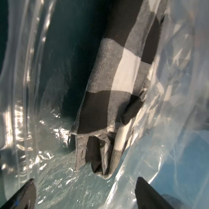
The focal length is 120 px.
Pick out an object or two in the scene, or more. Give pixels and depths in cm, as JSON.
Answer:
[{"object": "shirt", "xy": [116, 90], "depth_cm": 12.3}]

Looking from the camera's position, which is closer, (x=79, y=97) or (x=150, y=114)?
(x=79, y=97)

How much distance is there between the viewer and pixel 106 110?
121 mm

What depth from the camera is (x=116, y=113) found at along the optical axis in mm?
135

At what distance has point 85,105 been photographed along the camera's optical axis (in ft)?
0.336

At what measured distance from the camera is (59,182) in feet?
0.438

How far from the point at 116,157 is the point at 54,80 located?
0.121 metres

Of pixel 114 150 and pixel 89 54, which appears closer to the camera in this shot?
pixel 89 54

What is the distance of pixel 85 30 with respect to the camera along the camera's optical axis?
10.0 cm

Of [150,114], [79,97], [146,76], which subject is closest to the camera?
[79,97]

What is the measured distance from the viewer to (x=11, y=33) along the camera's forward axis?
0.201 feet

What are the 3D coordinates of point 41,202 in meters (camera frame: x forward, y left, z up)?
(0.120, 0.071, -0.103)

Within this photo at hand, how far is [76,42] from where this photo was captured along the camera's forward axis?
0.096 metres

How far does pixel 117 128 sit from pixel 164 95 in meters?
0.179

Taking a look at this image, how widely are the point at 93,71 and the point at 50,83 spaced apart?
36mm

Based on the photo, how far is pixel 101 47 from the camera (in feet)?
0.314

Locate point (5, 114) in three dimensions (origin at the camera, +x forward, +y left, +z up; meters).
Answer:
(0.070, 0.067, -0.006)
